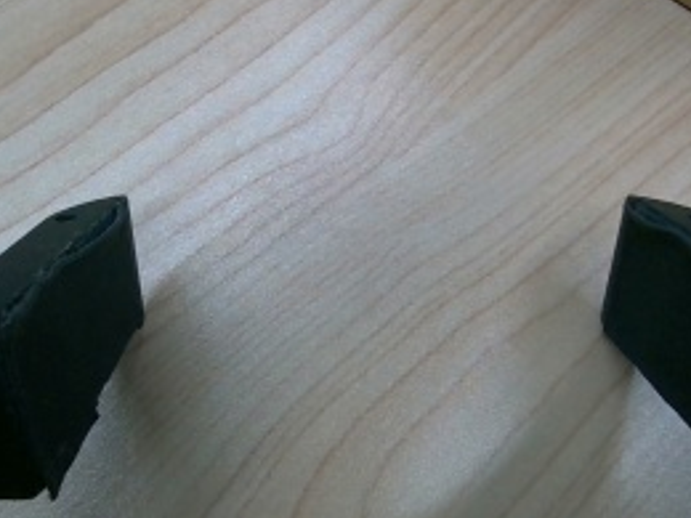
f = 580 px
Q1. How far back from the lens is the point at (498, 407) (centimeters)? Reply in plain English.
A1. Relative to the camera, the point at (498, 407) sits at a depth of 9.5 centimeters.

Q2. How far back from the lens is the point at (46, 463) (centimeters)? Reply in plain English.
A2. Relative to the camera, the point at (46, 463) sits at a depth of 6.7 centimeters.

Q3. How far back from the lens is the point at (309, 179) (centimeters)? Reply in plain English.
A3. Relative to the camera, the point at (309, 179) sits at a depth of 11.0 centimeters.

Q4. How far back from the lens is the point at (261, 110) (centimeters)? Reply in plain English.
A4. Relative to the camera, the point at (261, 110) sits at a depth of 11.6 centimeters.

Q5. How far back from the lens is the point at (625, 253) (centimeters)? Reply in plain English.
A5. Relative to the camera, the point at (625, 253) sits at a depth of 8.4 centimeters.

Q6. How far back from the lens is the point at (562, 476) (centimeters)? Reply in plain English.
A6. Relative to the camera, the point at (562, 476) sits at a depth of 9.1 centimeters.

